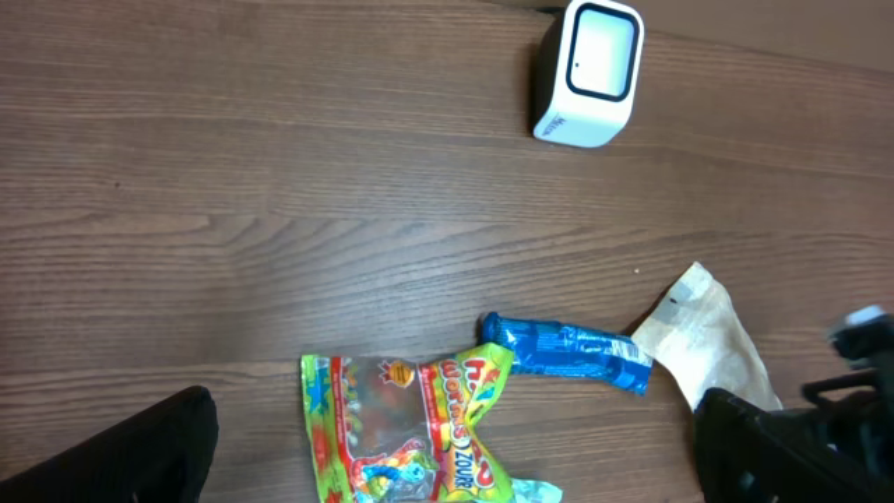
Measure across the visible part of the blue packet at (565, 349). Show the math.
Physical size ≈ 4.8 cm
Edges: (561, 377), (570, 326)
Size in the image = √((570 - 561)² + (377 - 326)²) = 52 px
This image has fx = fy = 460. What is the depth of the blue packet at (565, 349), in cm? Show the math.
Depth = focal length · physical size / size in the image = 460 · 4.8 / 52 = 42.5 cm
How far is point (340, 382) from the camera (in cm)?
37.1
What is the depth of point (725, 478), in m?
0.081
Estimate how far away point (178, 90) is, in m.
0.398
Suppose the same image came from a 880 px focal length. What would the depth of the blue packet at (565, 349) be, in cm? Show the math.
Depth = focal length · physical size / size in the image = 880 · 4.8 / 52 = 81.2 cm
